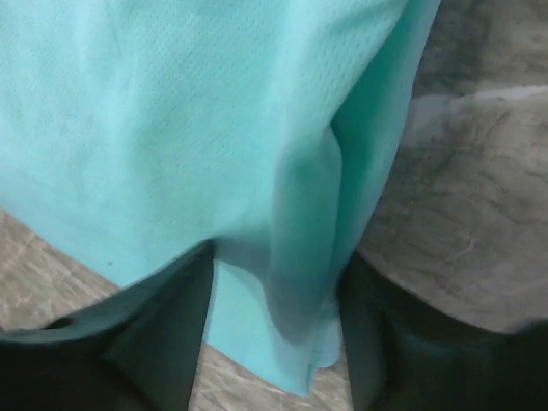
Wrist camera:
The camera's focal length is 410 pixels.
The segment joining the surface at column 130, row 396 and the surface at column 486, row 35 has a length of 10.8 centimeters.
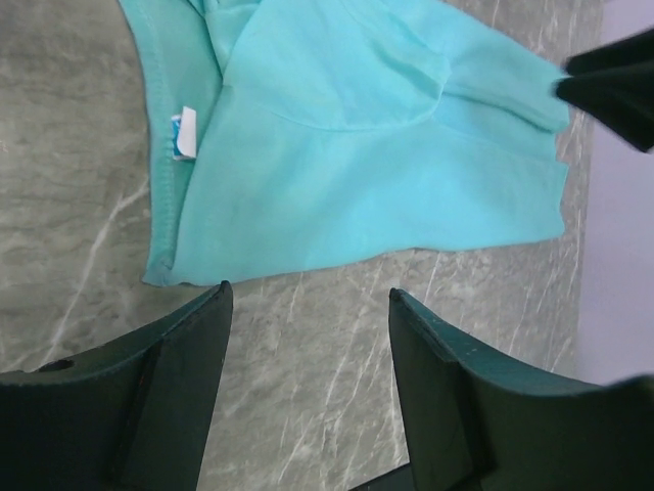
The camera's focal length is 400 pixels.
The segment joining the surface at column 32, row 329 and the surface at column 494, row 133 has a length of 47.2 centimeters.
